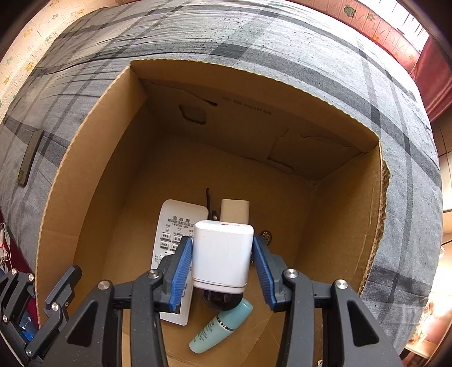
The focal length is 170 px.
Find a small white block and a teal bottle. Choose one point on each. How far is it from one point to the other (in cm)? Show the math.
Small white block: pixel (234, 210), depth: about 15.8 cm
Teal bottle: pixel (220, 327), depth: about 13.5 cm
Gap across the image: about 11.7 cm
Depth gap = 15.8 - 13.5 = 2.3 cm
Total distance = sqrt(gap across the image^2 + depth gap^2) = sqrt(11.7^2 + 2.3^2) = 11.9 cm
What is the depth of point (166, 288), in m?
0.068
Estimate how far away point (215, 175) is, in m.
0.193
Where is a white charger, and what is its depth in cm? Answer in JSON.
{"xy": [222, 254], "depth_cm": 10.8}
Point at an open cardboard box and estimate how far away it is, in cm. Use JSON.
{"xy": [93, 158], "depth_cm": 10.8}
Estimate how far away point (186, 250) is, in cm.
10.2
